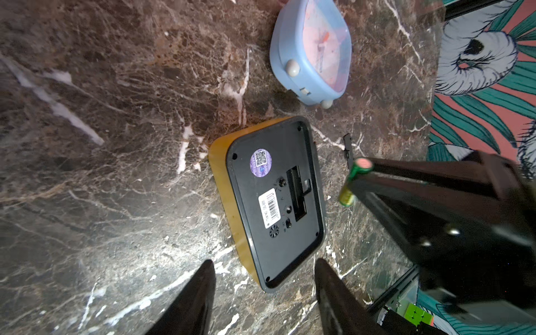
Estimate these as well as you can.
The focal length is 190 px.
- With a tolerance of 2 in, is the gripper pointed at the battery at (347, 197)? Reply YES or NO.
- NO
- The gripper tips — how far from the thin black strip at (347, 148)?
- approximately 26.4 cm
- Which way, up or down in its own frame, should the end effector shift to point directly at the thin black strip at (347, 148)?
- down
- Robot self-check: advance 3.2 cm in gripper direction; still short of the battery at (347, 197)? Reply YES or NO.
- YES
